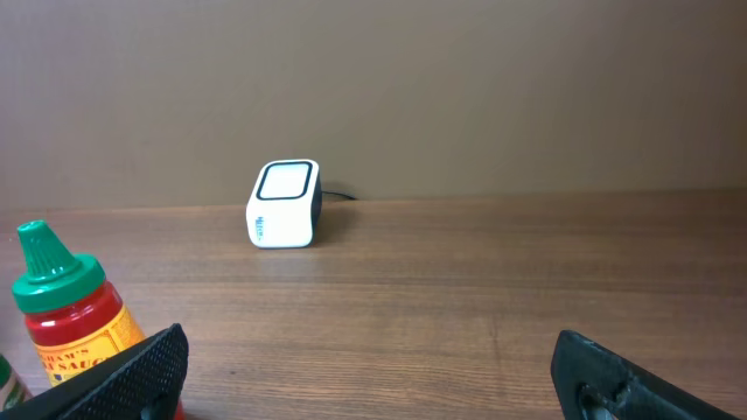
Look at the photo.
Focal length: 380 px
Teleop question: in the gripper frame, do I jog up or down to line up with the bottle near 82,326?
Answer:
Move the gripper down.
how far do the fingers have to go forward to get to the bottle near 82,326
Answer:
About 8.6 cm along the axis.
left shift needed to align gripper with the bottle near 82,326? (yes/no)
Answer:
Yes.
